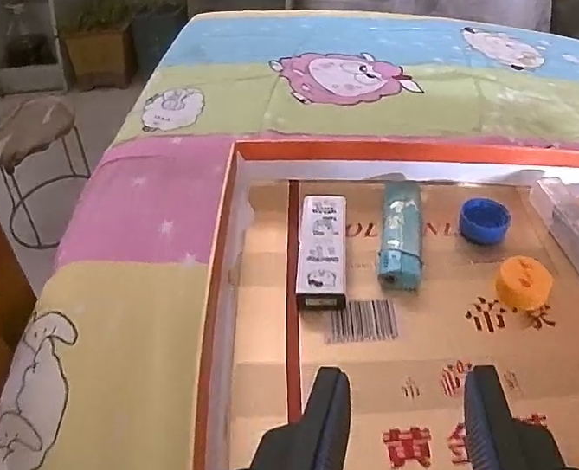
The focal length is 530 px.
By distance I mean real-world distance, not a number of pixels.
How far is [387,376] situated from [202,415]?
0.283ft

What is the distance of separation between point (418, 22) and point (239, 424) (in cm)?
50.3

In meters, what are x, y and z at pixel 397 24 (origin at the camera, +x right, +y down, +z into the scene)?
(0.113, -0.237, 0.555)

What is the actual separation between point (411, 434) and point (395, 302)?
0.072 m

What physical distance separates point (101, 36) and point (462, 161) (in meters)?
1.689

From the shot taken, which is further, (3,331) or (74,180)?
(74,180)

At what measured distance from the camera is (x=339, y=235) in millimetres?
286

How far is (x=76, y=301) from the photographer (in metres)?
0.269

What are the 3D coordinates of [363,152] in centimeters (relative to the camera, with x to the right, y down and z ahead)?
(4.4, -5.0, 32.2)

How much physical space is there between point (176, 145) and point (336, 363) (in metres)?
0.210

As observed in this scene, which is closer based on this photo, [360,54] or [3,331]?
[3,331]

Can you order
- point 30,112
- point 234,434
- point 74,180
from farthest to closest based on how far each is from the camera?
point 74,180 > point 30,112 > point 234,434

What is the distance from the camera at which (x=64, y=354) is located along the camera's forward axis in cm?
24.5

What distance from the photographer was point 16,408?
0.221 meters

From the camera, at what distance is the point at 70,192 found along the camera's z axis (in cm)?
140.1

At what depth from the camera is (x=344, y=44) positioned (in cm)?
50.9

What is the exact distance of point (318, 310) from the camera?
0.263 meters

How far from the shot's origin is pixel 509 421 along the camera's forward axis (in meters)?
0.090

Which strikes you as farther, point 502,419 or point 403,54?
point 403,54

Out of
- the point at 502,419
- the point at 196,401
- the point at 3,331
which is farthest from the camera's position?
the point at 3,331

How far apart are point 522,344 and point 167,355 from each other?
6.82 inches

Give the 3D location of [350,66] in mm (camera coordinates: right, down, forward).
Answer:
(52, -156, 472)

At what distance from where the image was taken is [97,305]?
26.8 cm
